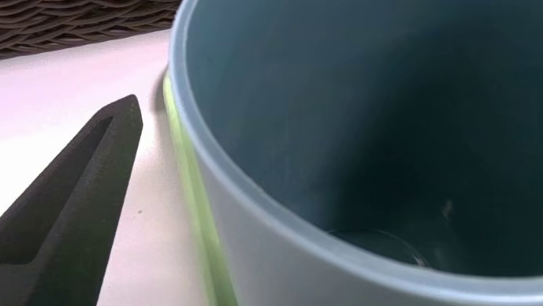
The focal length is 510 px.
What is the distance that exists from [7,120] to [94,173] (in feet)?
0.439

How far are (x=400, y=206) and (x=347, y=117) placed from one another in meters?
0.036

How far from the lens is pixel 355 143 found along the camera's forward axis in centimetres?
13.8

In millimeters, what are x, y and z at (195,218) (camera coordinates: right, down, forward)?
(-26, 22, 176)

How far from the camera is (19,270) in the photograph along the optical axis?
0.245ft

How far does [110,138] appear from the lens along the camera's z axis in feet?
0.338

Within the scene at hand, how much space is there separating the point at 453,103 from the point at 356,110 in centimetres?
2.4

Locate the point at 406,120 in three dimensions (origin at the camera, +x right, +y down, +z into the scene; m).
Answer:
(0.034, -0.008, 0.127)

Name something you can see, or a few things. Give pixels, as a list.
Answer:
- grey-blue cup (455, 113)

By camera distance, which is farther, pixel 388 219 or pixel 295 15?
pixel 388 219

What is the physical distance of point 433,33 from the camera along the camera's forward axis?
0.106 metres

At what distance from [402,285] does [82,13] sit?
0.196 m

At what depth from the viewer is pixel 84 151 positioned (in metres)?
0.099

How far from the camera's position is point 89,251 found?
0.091 m

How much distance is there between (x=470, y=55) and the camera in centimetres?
10.4

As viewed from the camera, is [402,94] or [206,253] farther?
[206,253]

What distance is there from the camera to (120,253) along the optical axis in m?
0.169

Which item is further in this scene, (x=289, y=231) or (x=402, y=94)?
(x=402, y=94)
